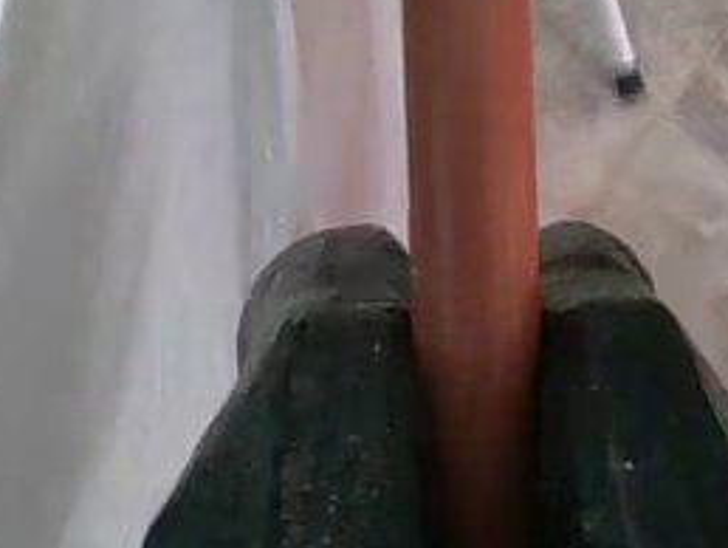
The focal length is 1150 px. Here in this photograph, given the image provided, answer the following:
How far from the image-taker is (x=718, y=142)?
3.830 feet

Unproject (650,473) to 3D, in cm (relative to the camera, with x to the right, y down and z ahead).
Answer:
(1.6, 1.1, 6.2)

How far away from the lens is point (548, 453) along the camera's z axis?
0.067m

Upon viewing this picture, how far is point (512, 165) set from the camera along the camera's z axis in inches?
2.76

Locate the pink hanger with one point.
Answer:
(461,1)

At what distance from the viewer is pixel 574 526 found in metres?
0.062

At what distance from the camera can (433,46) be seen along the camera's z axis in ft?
0.232

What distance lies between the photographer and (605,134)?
1.124m

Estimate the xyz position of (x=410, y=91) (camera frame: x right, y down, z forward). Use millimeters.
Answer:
(3, -12, 73)

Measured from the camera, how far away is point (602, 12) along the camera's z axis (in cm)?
113.8

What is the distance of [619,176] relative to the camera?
1.105 metres
